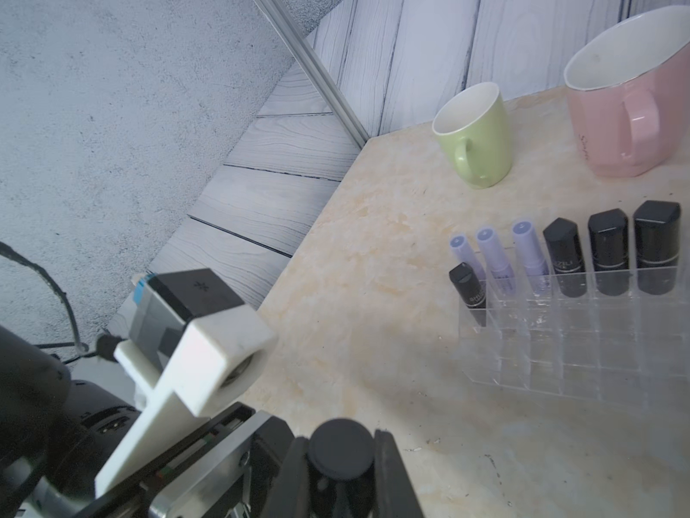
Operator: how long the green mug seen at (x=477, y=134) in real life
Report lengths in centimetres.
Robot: 12.1 cm or so.
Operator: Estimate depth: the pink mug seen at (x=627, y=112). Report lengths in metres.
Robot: Depth: 0.227 m.
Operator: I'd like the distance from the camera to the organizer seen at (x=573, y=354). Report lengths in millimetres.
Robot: 244 mm or so.
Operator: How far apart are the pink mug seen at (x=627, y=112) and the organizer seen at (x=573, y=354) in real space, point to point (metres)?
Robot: The distance is about 0.184 m.
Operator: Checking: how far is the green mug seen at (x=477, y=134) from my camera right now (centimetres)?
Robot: The camera is 34.5 cm from the green mug seen at (x=477, y=134).
